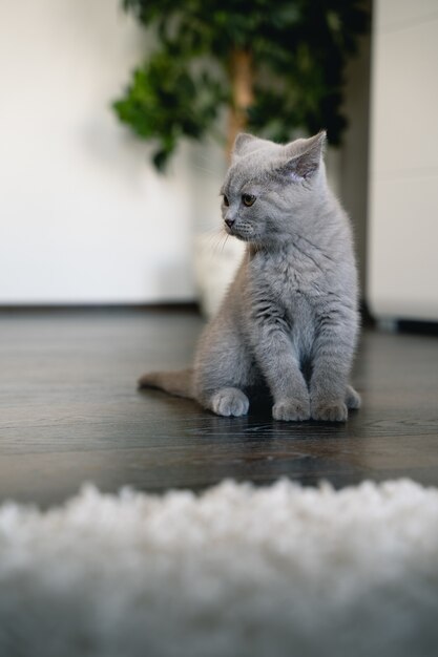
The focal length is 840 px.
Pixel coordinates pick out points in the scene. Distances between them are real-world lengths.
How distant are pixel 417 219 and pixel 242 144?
1690 millimetres

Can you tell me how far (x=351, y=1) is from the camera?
3.93 m

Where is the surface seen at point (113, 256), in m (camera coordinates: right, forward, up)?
(-0.57, 4.54, 0.39)

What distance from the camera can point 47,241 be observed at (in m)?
4.39

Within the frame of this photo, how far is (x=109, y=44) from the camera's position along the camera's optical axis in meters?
4.39

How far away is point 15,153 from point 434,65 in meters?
2.17

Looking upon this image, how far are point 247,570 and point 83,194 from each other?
3873mm

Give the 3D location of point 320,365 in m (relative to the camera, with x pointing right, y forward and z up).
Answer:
(0.19, 1.54, -0.07)

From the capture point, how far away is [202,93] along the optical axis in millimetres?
4117

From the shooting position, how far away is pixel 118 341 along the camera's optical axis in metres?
3.04

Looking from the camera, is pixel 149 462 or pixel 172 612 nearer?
pixel 172 612

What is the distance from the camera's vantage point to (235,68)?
4.06 metres

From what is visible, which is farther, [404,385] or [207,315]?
[207,315]

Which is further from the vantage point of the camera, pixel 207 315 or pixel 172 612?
pixel 207 315

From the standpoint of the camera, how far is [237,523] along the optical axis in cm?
84

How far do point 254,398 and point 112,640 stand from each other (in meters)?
1.07

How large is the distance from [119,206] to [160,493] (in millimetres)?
3625

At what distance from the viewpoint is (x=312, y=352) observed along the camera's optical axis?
5.19 ft

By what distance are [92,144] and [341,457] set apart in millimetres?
3481

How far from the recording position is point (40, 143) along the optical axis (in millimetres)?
4305

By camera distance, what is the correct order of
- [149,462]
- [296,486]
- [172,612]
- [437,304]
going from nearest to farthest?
1. [172,612]
2. [296,486]
3. [149,462]
4. [437,304]

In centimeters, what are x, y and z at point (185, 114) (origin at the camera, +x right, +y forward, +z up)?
(-16, 406, 103)

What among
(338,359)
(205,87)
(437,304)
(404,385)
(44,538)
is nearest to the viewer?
(44,538)
